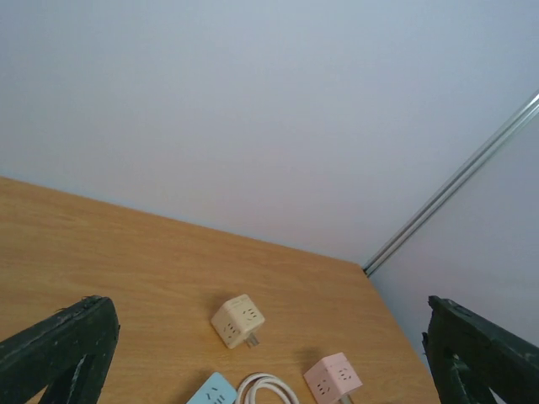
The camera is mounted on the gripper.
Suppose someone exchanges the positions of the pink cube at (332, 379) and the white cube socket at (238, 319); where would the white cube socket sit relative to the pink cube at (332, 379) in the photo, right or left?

right

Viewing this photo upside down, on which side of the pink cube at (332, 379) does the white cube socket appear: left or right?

right

